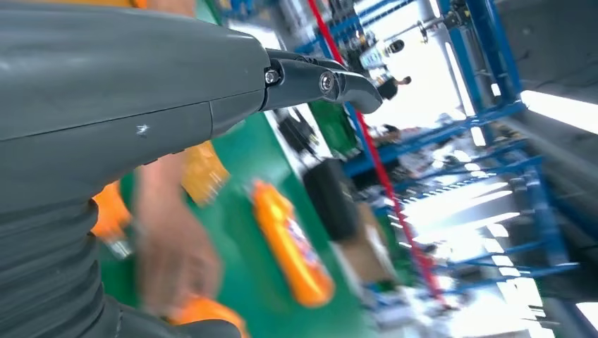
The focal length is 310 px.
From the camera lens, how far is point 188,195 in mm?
449
